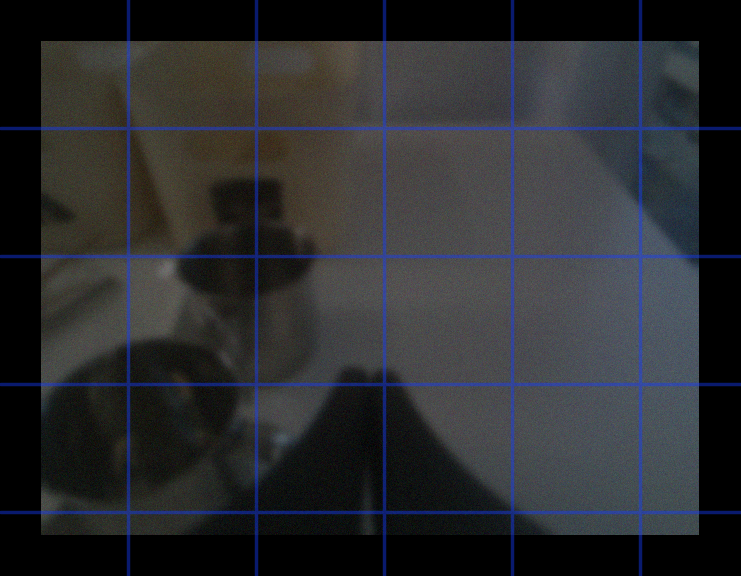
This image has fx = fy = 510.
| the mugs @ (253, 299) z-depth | 304 millimeters |
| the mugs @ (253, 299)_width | 79 millimeters |
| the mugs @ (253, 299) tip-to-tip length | 117 millimeters |
